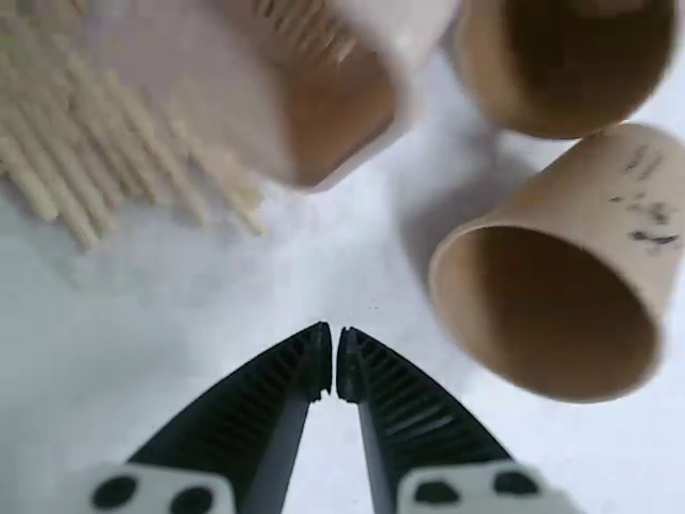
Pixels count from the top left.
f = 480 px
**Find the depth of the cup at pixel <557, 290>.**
206 mm.

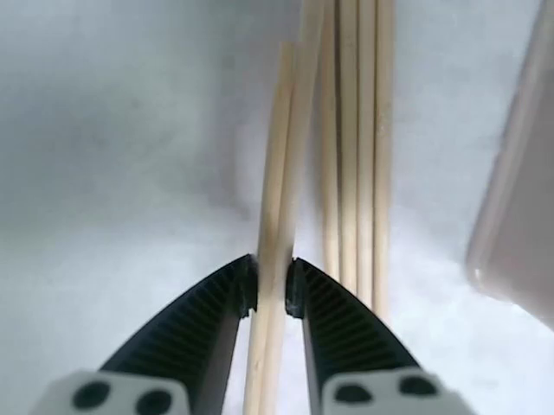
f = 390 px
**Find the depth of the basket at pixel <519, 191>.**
146 mm.

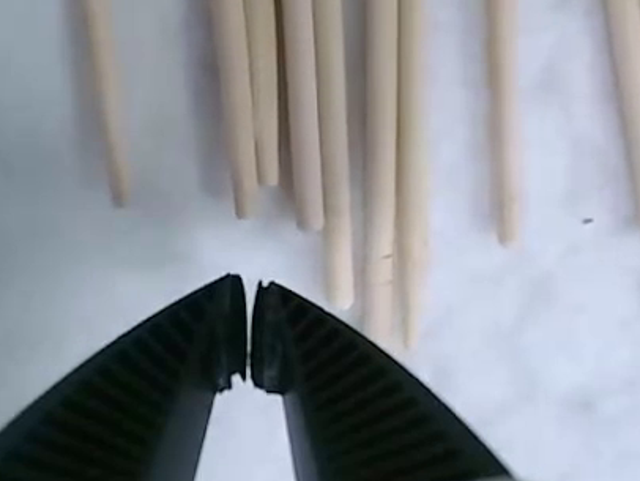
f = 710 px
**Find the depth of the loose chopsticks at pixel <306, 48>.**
130 mm.

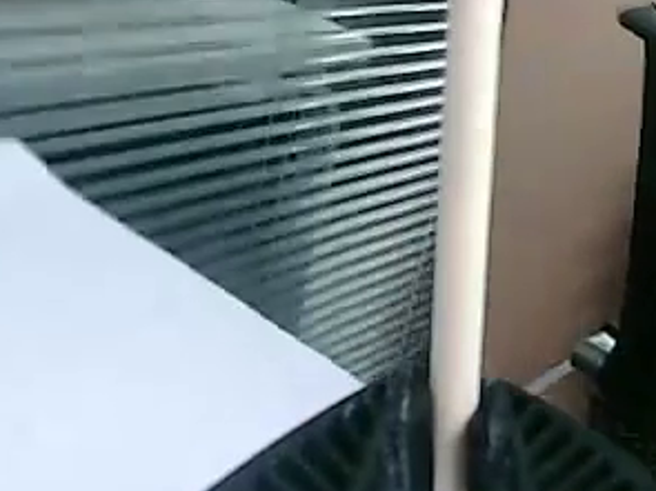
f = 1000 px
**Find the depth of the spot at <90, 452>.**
460 mm.

